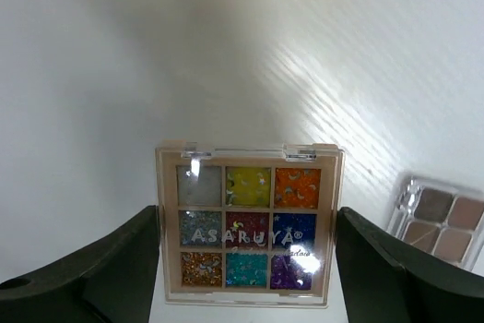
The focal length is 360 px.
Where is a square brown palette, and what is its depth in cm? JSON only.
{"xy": [442, 219], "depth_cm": 20.8}
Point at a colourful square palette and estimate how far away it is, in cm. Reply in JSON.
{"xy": [247, 214], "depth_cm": 13.3}
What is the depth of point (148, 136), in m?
0.194
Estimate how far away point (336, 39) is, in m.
0.183
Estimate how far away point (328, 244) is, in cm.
13.8
